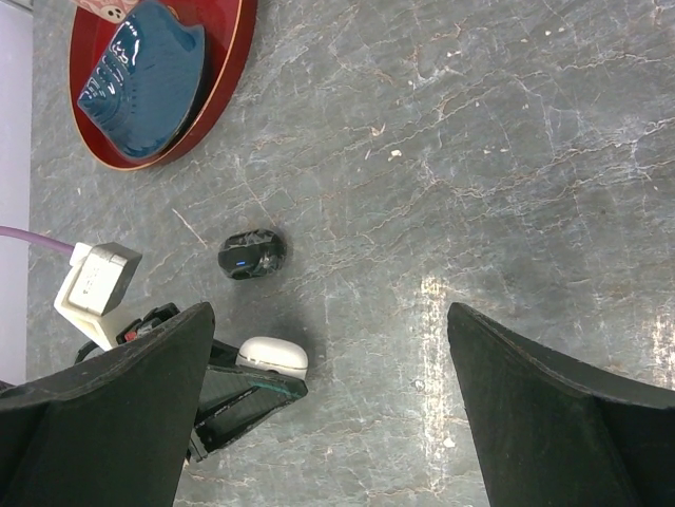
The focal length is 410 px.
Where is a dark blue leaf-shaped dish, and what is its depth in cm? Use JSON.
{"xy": [139, 94], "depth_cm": 43.7}
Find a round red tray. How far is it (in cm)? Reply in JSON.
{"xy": [226, 52], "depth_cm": 39.0}
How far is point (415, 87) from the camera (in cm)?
29.4
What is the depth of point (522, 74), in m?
0.256
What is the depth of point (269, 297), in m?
0.360
